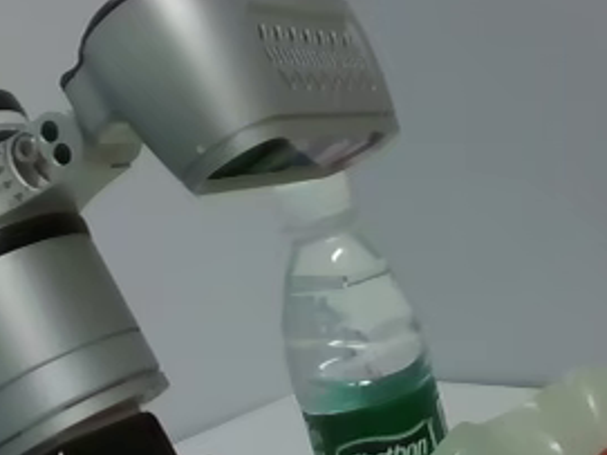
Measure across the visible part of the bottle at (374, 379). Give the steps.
True size ≈ 5.7 cm
Edges: (299, 401), (428, 364)
Size in pixels = √((428 − 299)² + (401 − 364)²) = 134 px
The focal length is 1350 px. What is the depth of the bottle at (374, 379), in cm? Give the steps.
Distance from the camera = focal length × true size / size in pixels = 1350 × 5.7 / 134 = 57.4 cm
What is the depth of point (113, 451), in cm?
31.4
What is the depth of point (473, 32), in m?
0.78
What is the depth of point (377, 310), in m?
0.56
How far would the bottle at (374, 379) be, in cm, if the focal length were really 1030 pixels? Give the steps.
Distance from the camera = focal length × true size / size in pixels = 1030 × 5.7 / 134 = 43.8 cm
